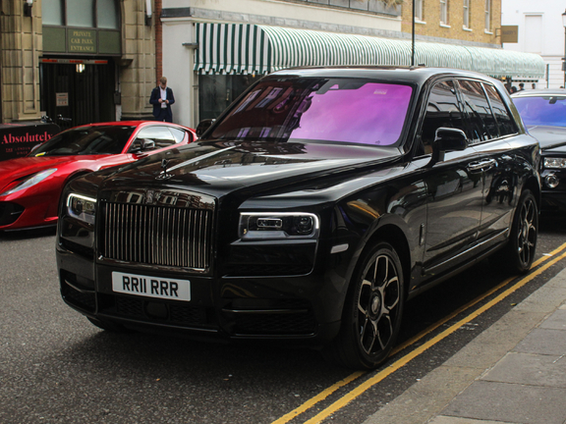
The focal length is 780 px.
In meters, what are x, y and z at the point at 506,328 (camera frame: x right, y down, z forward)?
(1.54, 0.80, 5.33)

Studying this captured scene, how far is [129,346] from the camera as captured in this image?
4.96 metres

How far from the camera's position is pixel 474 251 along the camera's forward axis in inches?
232

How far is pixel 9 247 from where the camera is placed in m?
8.84

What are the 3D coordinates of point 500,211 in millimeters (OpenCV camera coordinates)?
(1785, -4, 6360)

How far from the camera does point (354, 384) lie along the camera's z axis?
4311mm

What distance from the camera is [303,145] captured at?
16.8 feet

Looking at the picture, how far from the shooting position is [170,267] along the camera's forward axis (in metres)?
4.06

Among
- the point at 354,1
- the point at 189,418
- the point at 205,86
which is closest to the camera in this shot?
the point at 189,418

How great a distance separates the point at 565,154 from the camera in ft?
30.9

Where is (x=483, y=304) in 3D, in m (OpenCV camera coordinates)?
(1.59, 0.74, 6.14)

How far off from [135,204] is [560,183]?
6.73 meters

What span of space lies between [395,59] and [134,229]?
1042 inches

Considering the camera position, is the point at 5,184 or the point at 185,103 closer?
the point at 5,184

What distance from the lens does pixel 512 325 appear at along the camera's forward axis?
213 inches

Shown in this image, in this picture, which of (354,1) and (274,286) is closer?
(274,286)

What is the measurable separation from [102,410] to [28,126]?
975 centimetres

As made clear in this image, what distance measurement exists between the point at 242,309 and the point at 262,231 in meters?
0.42

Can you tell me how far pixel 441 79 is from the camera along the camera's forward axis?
19.0ft

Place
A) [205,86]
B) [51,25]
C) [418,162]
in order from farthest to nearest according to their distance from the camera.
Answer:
[205,86] > [51,25] > [418,162]

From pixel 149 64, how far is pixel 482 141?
17.2m

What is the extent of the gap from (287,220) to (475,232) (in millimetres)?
2359

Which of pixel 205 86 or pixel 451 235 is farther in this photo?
pixel 205 86
